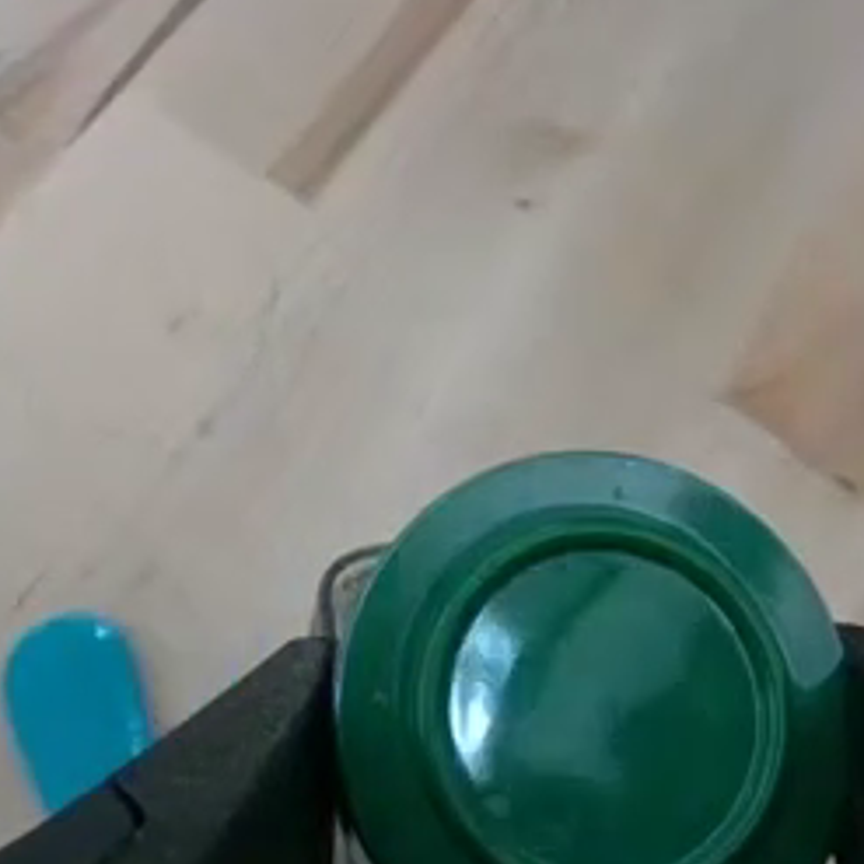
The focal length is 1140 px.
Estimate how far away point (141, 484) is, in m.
0.200
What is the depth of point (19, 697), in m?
0.184
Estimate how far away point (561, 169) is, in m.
0.235
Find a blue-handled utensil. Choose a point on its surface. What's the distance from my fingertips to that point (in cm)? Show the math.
Where the fingertips would meet: at (570, 683), depth ≈ 11.0 cm
Blue-handled utensil: at (75, 704), depth ≈ 18.4 cm
Forward = object depth - fingertip depth = 18.4 - 11.0 = 7.4 cm
Right of the fingertips ≈ -7.4 cm
Down from the fingertips ≈ 1.7 cm
Straight-line distance = √(forward² + right² + down²) = √(7.4² + (-7.4)² + 1.7²) = 10.6 cm
